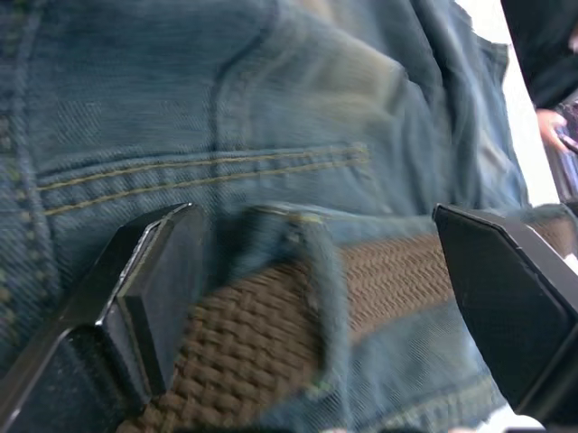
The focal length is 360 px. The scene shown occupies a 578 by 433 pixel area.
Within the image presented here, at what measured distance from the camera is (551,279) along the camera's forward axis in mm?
63

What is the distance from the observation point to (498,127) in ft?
1.007

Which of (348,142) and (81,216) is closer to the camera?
(81,216)

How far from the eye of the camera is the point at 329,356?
0.091 m

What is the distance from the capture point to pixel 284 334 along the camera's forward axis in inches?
3.47

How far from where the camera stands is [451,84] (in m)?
0.253

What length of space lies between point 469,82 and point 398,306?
0.203 meters

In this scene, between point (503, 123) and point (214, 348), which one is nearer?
point (214, 348)

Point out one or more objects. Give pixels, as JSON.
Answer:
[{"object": "belt", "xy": [388, 280]}]

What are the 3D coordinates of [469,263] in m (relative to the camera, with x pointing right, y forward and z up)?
(0.044, 0.086, -0.012)

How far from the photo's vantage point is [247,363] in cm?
8.1

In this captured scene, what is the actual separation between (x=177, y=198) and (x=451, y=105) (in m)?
0.220

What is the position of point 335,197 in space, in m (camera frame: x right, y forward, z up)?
(0.019, 0.146, 0.007)

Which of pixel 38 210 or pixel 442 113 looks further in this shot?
pixel 442 113

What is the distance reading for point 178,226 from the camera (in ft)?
0.254

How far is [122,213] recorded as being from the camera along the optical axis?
0.298 feet

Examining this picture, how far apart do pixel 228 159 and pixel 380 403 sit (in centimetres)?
10.0

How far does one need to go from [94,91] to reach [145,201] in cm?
3.1
